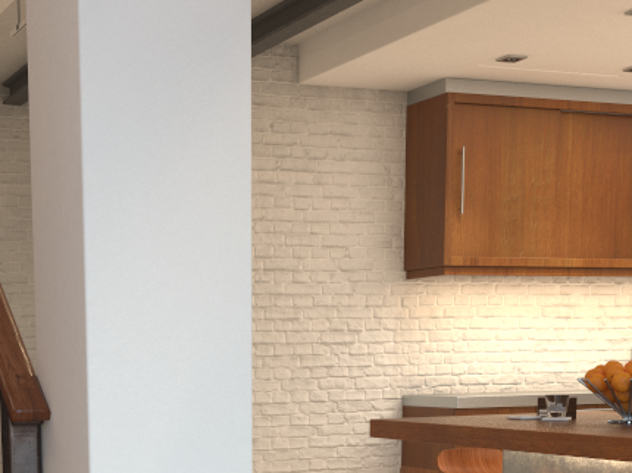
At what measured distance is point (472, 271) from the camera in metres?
8.35

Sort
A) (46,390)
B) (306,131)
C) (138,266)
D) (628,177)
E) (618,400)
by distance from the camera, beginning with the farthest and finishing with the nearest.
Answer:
1. (628,177)
2. (306,131)
3. (618,400)
4. (46,390)
5. (138,266)

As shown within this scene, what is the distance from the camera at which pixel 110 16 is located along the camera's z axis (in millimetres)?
3233

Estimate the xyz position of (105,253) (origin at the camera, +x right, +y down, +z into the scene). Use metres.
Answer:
(-0.51, 0.03, 3.17)

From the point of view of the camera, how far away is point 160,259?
10.6ft

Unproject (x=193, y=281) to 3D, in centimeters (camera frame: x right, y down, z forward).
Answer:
(-30, 11, 327)

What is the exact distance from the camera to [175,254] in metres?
3.26

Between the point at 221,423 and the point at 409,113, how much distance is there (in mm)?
5596

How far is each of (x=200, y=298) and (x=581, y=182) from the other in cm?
592

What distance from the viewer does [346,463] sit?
8328 mm

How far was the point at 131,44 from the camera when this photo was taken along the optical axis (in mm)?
3250

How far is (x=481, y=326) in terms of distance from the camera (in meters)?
8.88

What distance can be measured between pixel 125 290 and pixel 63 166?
1.17 ft

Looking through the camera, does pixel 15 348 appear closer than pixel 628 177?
Yes

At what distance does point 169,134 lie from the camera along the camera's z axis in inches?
129

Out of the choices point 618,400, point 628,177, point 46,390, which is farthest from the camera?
point 628,177

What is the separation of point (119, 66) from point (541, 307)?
628 cm

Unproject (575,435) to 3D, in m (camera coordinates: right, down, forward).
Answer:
(0.81, 0.62, 4.13)

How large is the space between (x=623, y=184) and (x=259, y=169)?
246cm

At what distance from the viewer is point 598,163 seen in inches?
351

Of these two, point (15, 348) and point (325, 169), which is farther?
point (325, 169)

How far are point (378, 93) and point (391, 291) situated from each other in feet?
3.99

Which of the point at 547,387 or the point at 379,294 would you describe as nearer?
the point at 379,294
